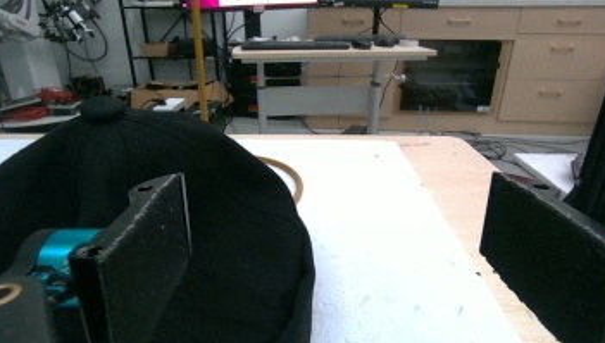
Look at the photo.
Give an estimate of the distance between the surface at column 507, row 333 and the surface at column 280, row 252. Reply in plain English. 118 millimetres
How far from the camera would you say the cap @ column 216, row 223 is? Reply in plain English. Approximately 169 millimetres.
